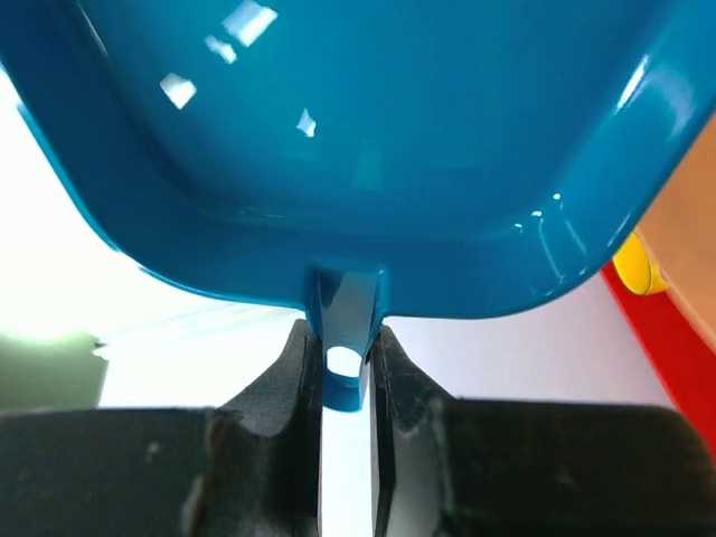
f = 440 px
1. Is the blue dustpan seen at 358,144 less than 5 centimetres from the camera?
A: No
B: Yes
A: No
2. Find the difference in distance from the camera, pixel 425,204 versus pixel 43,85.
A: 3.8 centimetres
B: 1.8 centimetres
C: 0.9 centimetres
A: 3.8 centimetres
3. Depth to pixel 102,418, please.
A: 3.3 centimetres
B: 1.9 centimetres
A: 3.3 centimetres
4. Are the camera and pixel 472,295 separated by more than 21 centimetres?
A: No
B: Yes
A: No
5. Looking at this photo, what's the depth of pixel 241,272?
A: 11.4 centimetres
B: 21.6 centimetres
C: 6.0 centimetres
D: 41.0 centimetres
A: 11.4 centimetres
